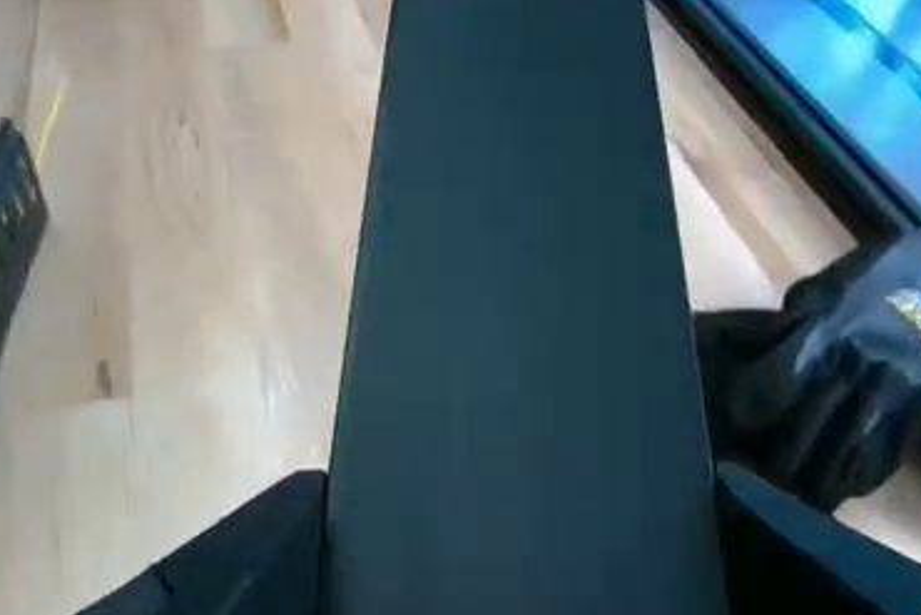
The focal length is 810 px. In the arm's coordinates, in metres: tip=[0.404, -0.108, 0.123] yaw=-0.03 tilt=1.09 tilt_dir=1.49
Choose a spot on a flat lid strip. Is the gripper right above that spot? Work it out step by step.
Flat lid strip: pixel (518, 344)
Where the gripper would land: (517, 505)
Error right in the image ≈ -0.001 m
Error up in the image ≈ 0.014 m
Image right, in the arm's axes = (cos(yaw), sin(yaw)) = (cos(-0.03), sin(-0.03)) = (1.000, -0.030)
Image up, in the arm's axes = (-sin(yaw), cos(yaw)) = (0.030, 1.000)
Move = error right * image right + error up * image up = -0.001 * (1.000, -0.030) + 0.014 * (0.030, 1.000) = (-0.001, 0.014) m
Goal = tip + move = (0.404, -0.108) + (-0.001, 0.014) = (0.403, -0.094) m
Length of the move = sqrt((-0.001)^2 + 0.014^2) = 0.014 m
Lined up (within 0.02 m)? 0.014 < 0.02, so yes
